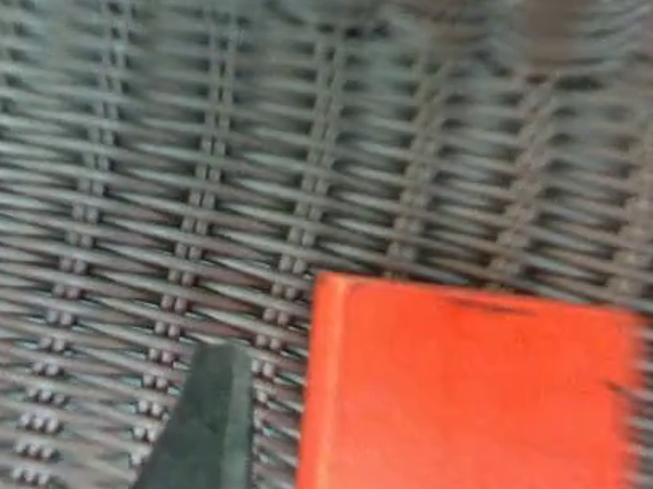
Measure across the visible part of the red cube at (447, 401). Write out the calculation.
Physical size ≈ 4.9 cm
Endpoints: (308, 388), (631, 419)
Size in pixels = √((631 - 308)² + (419 - 388)²) = 324 px
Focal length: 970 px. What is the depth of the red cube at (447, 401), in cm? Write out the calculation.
Distance = focal length × physical size / size in pixels = 970 × 4.9 / 324 = 14.7 cm
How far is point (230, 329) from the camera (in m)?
0.20
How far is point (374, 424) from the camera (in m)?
0.15
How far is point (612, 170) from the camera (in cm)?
19.8
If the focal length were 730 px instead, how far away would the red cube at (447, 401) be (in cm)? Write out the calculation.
Distance = focal length × physical size / size in pixels = 730 × 4.9 / 324 = 11.0 cm
